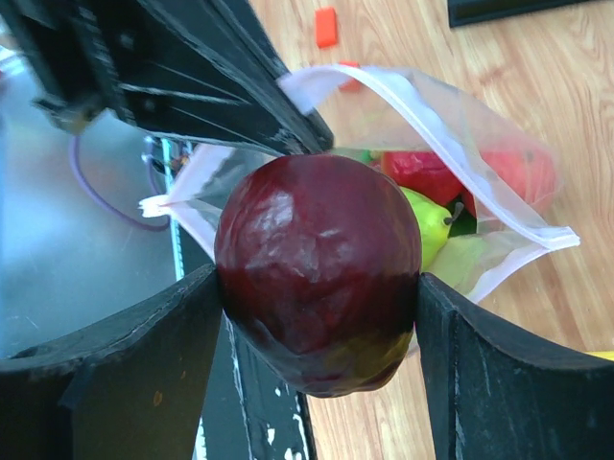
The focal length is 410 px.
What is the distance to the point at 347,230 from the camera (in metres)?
0.12

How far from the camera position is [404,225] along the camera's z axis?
5.17 inches

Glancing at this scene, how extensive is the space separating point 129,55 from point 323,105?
74 mm

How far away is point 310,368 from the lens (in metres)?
0.13

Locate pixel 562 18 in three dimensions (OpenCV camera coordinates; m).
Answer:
(0.279, -0.231, 0.426)

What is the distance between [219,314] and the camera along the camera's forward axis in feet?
0.48

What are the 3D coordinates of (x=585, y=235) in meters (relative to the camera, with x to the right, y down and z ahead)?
(0.265, 0.005, 0.372)

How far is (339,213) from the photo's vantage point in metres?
0.12

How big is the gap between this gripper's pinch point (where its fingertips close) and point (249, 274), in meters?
0.03

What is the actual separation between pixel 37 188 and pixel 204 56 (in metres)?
0.64

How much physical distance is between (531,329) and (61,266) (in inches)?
23.63

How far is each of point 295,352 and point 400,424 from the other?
326mm

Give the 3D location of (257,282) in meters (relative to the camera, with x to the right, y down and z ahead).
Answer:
(-0.014, 0.015, 0.122)

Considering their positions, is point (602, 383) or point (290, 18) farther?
point (290, 18)

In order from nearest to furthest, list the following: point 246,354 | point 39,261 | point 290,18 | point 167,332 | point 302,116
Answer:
point 167,332 → point 302,116 → point 246,354 → point 290,18 → point 39,261

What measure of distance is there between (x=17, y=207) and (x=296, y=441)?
55.5 cm

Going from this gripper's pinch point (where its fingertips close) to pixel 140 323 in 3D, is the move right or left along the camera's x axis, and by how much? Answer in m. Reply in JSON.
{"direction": "left", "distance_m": 0.042}

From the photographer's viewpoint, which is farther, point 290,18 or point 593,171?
point 290,18

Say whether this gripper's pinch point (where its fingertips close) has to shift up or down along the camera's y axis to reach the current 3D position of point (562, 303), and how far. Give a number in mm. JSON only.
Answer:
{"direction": "down", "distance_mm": 51}

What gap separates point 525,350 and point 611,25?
496 mm

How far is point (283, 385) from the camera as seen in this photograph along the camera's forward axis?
1.464 feet

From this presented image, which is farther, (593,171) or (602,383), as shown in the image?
(593,171)

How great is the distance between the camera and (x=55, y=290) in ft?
1.94

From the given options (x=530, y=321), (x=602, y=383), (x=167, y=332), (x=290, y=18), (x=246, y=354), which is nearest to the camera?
(x=602, y=383)

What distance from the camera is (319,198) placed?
0.395 ft

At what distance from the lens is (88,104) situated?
0.534 ft

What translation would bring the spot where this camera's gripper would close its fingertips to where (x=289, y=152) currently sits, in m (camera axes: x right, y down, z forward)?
(-0.011, -0.048, 0.018)
